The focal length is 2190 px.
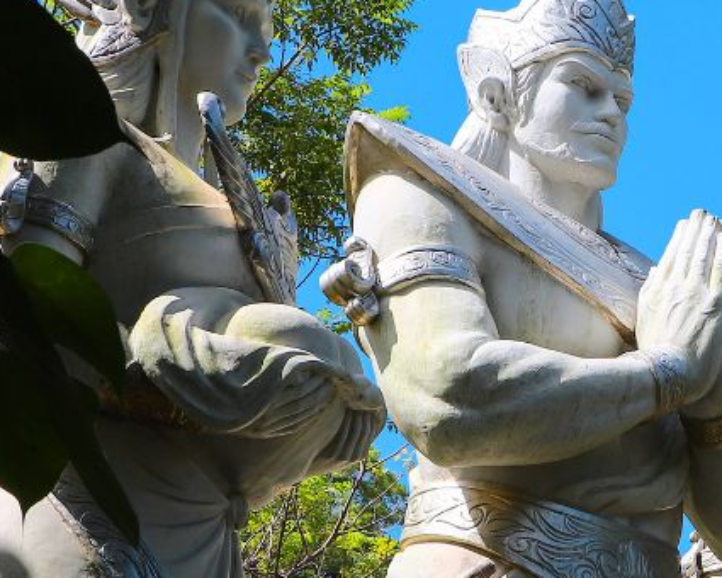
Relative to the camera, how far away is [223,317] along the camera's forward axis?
3757 mm

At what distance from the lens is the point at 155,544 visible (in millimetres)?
3645

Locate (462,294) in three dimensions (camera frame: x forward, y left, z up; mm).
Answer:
(4088, -190, -11)

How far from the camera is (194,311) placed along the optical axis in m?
3.72

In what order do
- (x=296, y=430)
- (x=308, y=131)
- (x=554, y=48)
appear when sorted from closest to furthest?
(x=296, y=430), (x=554, y=48), (x=308, y=131)

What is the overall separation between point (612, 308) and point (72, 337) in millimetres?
2970

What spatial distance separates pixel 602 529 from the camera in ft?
13.4

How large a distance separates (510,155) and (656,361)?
32.4 inches

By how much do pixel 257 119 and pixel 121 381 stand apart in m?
10.4

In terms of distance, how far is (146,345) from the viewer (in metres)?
3.62

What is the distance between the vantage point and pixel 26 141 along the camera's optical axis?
1329 millimetres

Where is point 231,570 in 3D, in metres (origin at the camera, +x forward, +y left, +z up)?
(3.81, 0.23, -0.49)

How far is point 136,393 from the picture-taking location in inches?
145

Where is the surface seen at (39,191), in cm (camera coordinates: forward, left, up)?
(368, 53, 16)

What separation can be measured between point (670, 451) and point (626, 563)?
0.82ft

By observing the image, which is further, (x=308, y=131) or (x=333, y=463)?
(x=308, y=131)

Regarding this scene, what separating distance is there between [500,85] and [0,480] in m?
3.37

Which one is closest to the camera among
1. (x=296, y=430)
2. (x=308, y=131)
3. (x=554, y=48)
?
(x=296, y=430)

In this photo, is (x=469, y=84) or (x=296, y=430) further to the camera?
(x=469, y=84)

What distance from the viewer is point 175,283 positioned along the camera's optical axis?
12.6 ft

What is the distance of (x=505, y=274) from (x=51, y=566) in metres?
1.20

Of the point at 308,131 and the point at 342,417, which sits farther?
the point at 308,131

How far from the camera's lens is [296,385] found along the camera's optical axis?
142 inches
